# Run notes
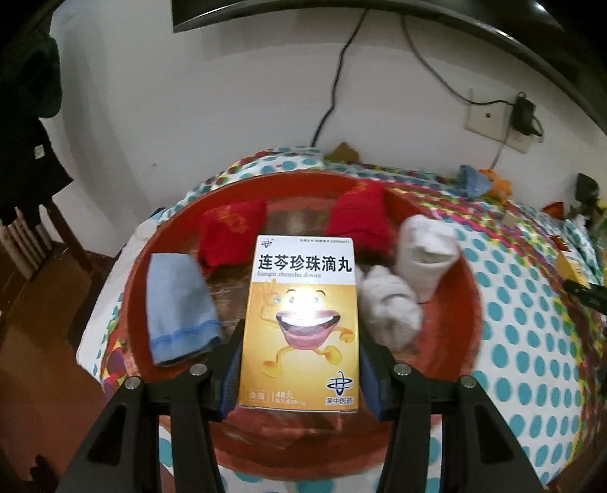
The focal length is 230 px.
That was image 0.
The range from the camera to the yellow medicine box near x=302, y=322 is 99 mm.
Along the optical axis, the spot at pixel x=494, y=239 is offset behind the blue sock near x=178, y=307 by 94 mm.
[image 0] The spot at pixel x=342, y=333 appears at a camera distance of 96 mm.
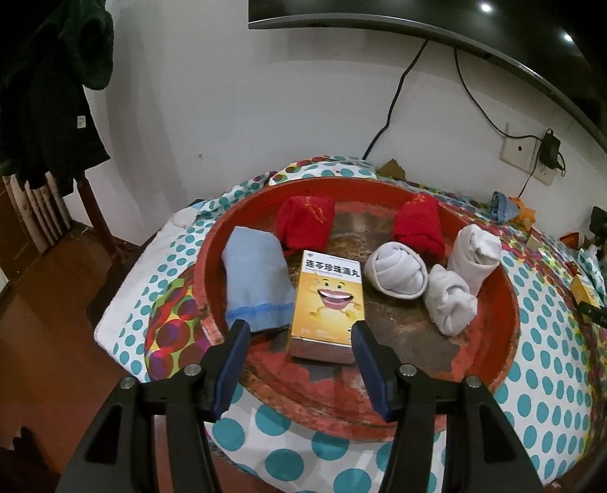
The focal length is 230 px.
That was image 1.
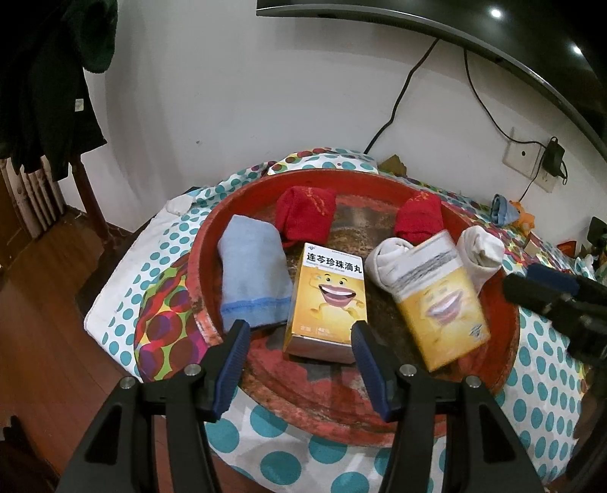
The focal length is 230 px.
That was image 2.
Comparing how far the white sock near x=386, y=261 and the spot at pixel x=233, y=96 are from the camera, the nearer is the white sock near x=386, y=261.
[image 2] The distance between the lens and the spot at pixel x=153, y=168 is 667 mm.
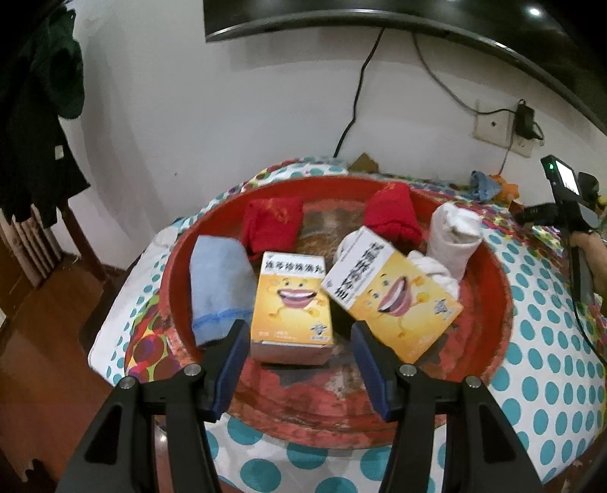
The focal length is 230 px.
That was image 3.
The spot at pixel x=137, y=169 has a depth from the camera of 591 mm.
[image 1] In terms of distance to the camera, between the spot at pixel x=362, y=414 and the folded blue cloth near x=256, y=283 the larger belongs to the folded blue cloth near x=256, y=283.
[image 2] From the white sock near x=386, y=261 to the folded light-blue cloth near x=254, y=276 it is 108 mm.
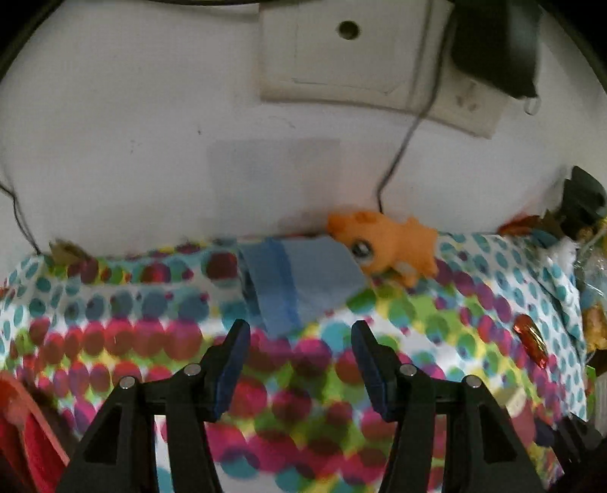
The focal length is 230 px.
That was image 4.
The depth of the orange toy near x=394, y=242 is 144 mm.
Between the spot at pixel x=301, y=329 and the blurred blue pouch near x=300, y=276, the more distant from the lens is the spot at pixel x=301, y=329.
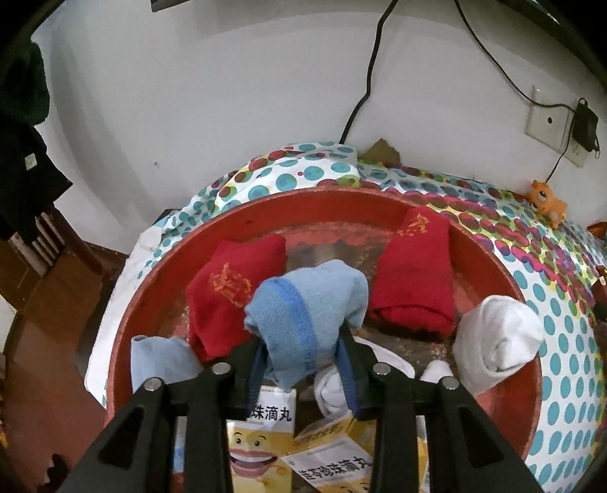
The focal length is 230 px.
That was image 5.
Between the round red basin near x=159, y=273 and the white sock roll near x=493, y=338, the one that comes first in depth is the white sock roll.
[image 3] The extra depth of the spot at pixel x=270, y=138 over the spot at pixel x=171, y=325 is 320 mm.
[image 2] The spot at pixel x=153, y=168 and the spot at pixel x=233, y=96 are 437 mm apart.
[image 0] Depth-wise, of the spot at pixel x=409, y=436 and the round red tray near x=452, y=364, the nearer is the spot at pixel x=409, y=436.
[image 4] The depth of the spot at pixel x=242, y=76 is 88 mm.
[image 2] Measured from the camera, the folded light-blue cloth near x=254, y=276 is 167 mm away.
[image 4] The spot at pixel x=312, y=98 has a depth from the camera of 102 mm.
